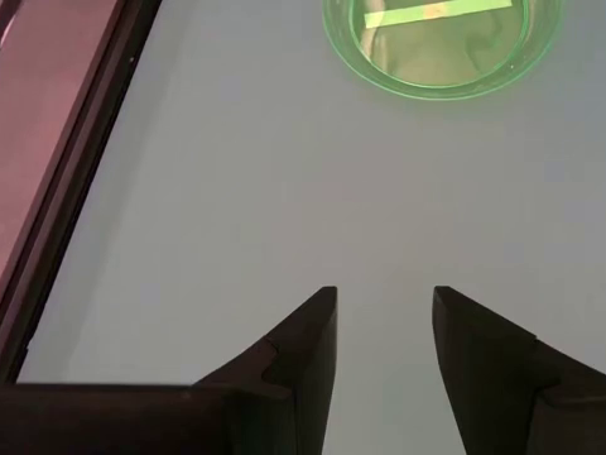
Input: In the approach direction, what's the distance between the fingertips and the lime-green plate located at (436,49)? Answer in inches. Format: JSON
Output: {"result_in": 7.8}
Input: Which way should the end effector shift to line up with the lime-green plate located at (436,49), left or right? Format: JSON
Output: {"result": "right"}
